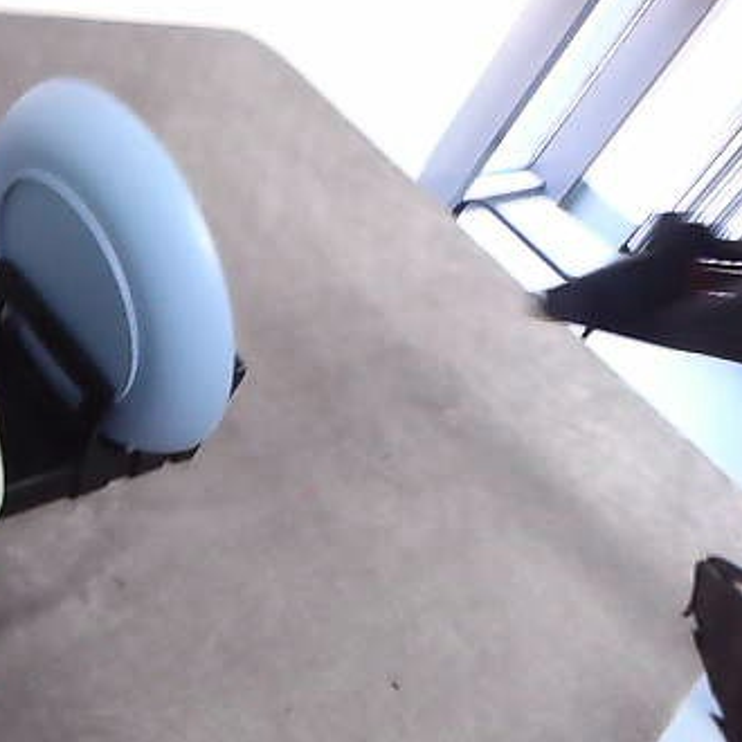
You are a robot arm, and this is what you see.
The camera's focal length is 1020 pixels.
How far left or right should I steer the arm to line up with the blue plate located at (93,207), in cm?
Left 9.9cm.
What is the remaining forward travel for the fingers to reach the blue plate, in cm?
Roughly 34.5cm.
